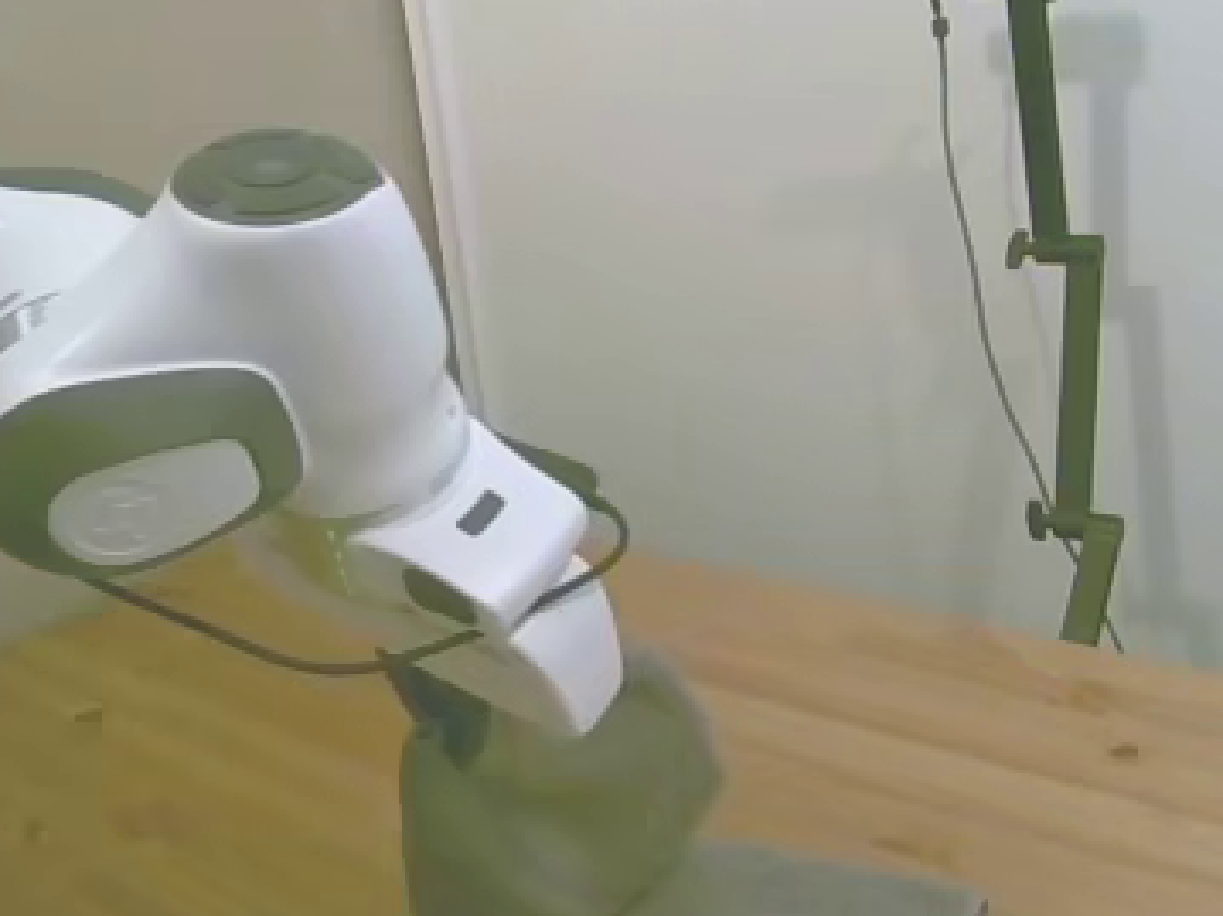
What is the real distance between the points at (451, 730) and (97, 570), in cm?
24.0
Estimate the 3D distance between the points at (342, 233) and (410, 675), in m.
0.264
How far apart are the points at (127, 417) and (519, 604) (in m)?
0.163
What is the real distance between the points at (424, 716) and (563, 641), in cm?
15.3
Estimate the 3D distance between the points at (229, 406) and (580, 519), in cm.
15.6
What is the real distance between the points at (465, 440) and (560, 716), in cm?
12.2
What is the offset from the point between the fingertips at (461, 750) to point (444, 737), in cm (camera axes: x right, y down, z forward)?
-0.7, -1.5, -2.7
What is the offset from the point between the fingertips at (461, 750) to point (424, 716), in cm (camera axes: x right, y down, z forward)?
-1.7, -2.5, -2.7
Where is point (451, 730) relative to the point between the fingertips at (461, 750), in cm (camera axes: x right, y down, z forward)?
-0.3, -2.1, -3.6
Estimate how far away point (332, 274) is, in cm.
44.7
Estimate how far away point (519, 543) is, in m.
0.512
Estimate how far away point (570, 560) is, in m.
0.536
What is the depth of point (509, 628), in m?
0.514
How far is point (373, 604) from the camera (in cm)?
58.7
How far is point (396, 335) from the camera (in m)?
0.471
